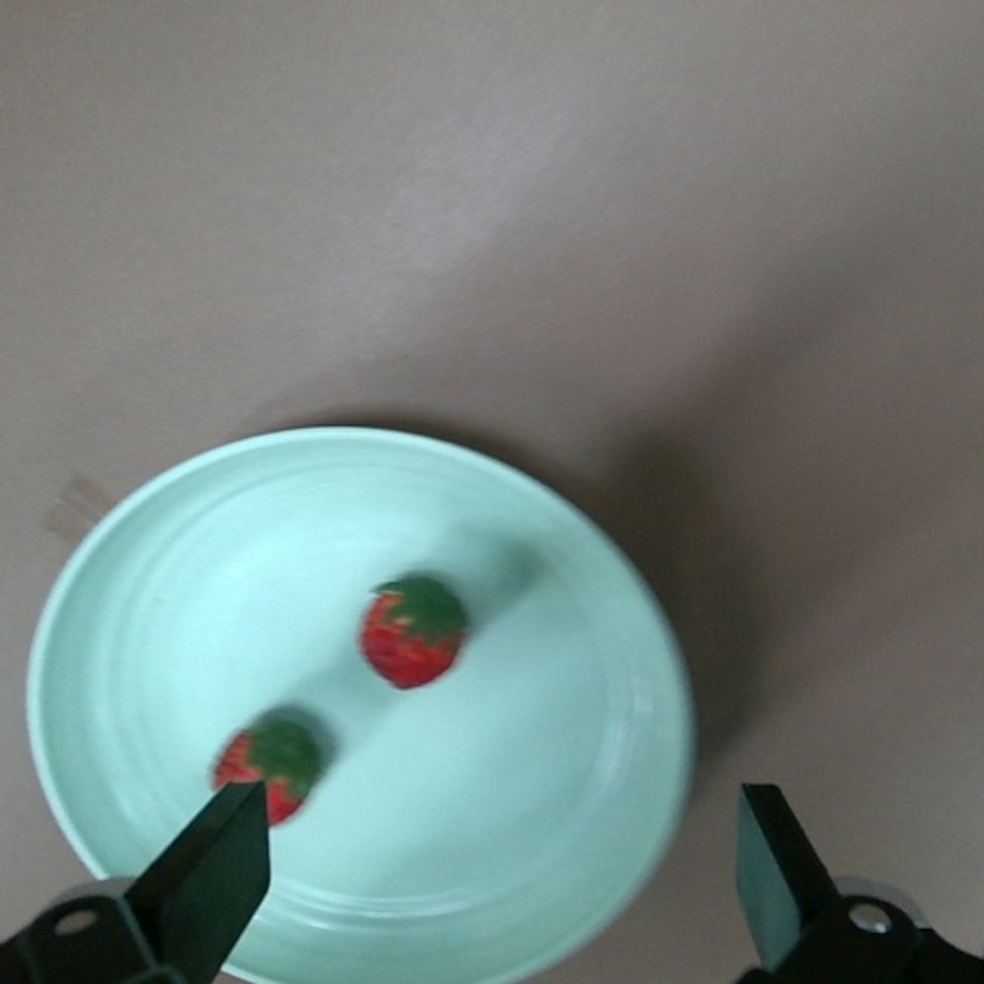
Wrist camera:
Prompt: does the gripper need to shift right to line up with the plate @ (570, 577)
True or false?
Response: true

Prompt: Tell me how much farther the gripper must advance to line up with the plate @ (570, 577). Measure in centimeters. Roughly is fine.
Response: 8 centimeters

